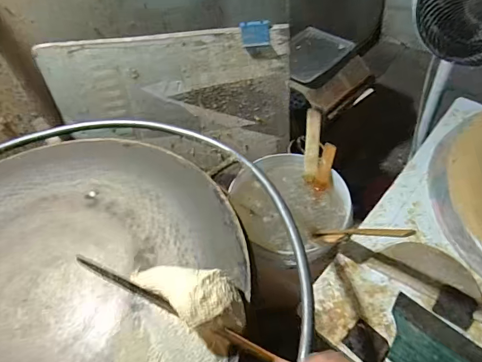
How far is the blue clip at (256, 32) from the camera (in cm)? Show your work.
Edge pixels: (239, 27), (270, 27)
True size ~ 7.5 cm
Apparent size = 270 - 239 = 31 px
Focal length ~ 390 px
Distance = focal length * true size / apparent size = 390 * 7.5 / 31 = 94.4 cm
